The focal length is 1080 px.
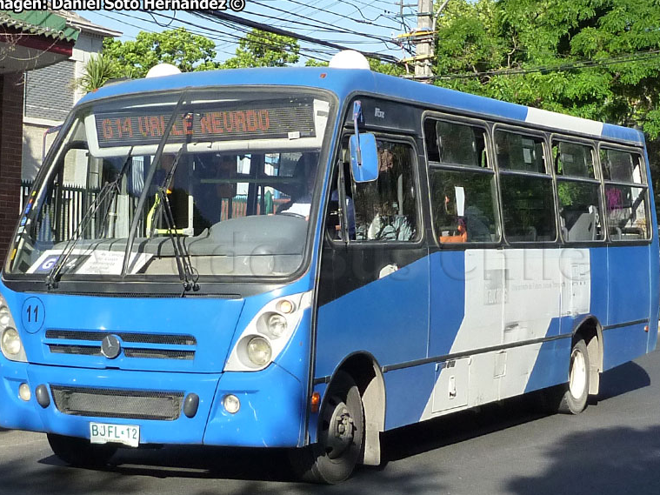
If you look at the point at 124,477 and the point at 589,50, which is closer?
the point at 124,477

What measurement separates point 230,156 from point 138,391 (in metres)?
1.66

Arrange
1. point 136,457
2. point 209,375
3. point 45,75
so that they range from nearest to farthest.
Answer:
point 209,375
point 136,457
point 45,75

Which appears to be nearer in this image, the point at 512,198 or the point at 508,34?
the point at 512,198

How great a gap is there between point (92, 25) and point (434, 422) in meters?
25.8

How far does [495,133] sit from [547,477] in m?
3.12

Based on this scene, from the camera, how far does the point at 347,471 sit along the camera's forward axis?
7224mm

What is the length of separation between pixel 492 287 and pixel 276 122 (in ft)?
9.22

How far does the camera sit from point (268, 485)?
7144 millimetres

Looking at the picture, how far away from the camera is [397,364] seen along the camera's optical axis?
7596 millimetres

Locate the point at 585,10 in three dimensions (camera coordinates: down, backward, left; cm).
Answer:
(-484, -2206, -521)

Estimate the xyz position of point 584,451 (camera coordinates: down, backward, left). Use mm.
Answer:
(1653, -8736, -2061)

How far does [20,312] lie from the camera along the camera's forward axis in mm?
7013

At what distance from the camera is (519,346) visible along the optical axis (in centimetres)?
948

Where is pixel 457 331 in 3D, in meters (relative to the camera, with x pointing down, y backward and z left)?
(0.65, -8.44, -1.00)

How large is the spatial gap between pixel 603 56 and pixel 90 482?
17.3 m

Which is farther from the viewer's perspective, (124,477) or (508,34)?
(508,34)

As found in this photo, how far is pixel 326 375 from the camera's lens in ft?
22.1

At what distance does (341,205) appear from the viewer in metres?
7.08

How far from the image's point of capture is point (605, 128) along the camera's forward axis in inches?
464

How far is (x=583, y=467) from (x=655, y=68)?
1531cm

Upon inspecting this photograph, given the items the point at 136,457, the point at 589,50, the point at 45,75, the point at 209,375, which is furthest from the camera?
the point at 45,75

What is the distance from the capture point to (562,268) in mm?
10314
